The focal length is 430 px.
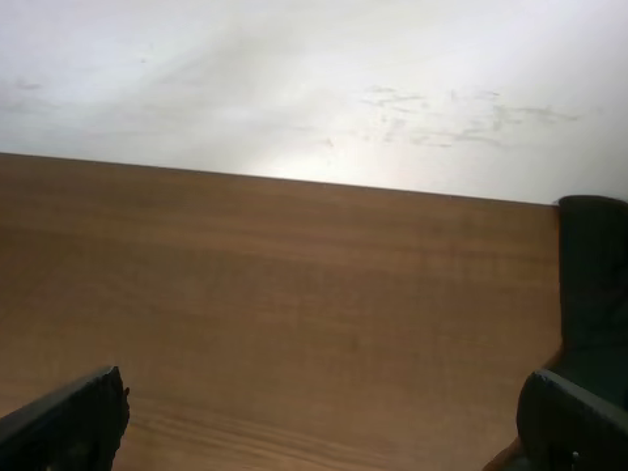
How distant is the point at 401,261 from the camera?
0.641 meters

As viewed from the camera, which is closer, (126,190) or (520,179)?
(520,179)

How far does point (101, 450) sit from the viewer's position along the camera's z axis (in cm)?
8.6

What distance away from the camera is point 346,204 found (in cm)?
69.9

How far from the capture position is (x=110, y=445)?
0.090 metres

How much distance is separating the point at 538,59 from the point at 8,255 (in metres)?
0.817

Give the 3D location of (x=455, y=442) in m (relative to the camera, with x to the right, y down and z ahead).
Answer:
(0.173, 0.253, 0.513)

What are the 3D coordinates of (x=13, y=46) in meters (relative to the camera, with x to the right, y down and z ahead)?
(-0.413, -0.260, 0.585)

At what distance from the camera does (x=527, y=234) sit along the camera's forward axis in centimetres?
64.7

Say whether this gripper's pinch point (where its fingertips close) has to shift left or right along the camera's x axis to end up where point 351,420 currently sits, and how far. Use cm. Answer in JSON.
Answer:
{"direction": "right", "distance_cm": 4.6}

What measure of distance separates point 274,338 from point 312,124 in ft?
1.012

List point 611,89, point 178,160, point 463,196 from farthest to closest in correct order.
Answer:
point 178,160
point 463,196
point 611,89

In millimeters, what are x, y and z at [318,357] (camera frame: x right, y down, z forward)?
(7, 166, 577)

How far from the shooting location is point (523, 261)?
2.054 feet

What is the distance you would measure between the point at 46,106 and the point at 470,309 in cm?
72.7

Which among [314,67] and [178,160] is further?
[178,160]

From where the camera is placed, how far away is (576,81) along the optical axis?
47.5 centimetres

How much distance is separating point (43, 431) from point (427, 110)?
1.821ft

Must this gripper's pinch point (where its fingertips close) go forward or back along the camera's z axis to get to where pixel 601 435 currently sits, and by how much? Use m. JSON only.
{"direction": "back", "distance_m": 0.027}

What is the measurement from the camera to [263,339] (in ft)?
1.954

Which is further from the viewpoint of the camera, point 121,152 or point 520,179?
point 121,152

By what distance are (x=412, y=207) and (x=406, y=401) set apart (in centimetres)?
29.9

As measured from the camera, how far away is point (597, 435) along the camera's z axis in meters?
0.069

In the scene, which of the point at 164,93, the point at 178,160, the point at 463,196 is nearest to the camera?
the point at 164,93

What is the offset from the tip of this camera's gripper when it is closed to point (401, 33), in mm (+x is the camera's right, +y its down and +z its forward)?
(95, -258, 370)

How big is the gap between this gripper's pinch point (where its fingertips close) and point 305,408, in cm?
48.9

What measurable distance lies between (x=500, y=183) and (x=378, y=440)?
16.23 inches
